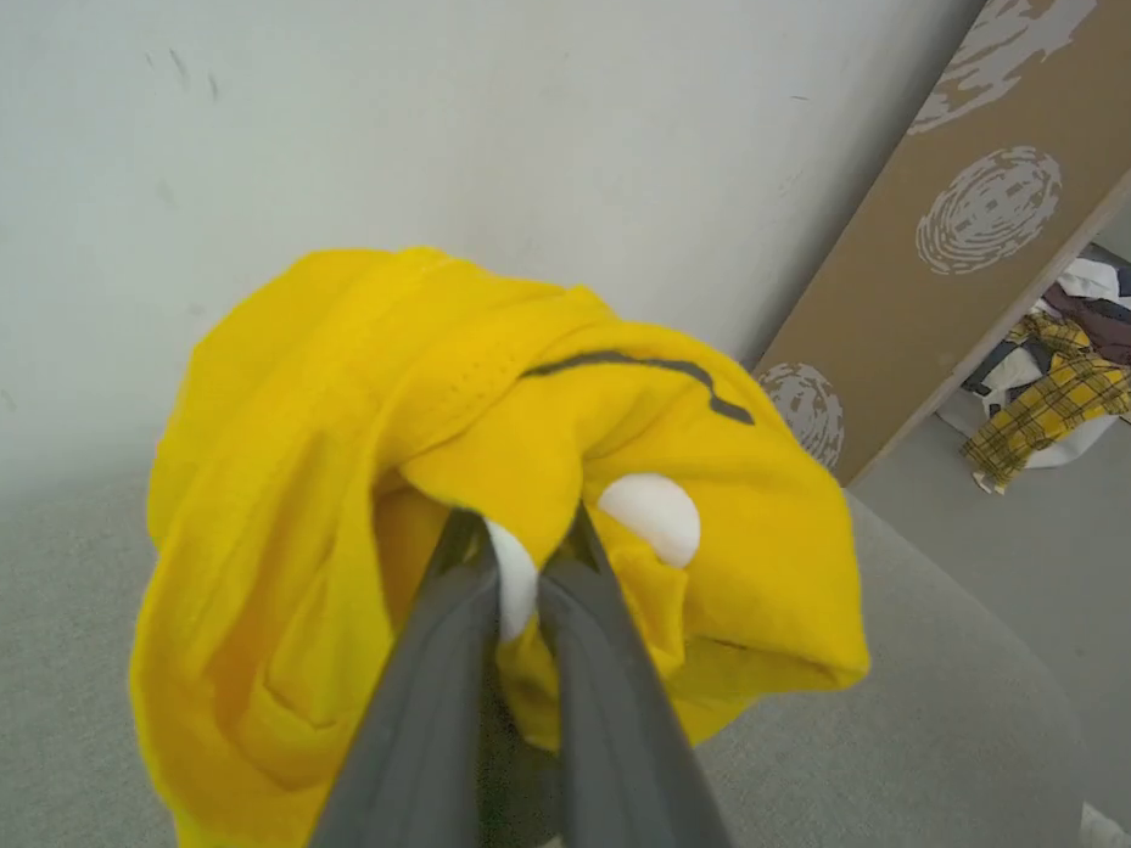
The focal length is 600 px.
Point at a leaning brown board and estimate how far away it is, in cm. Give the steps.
Pixel: (995, 214)
Edge pixels: (923, 107), (1085, 241)
Span in the image = sqrt((1085 - 923)**2 + (241 - 107)**2) = 210 px
Real span ~ 26.0 cm
Depth = focal length * real span / span in the image = 600 * 26.0 / 210 = 74.3 cm
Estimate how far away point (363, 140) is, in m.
0.422
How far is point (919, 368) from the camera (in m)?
0.855
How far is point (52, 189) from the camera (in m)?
0.334
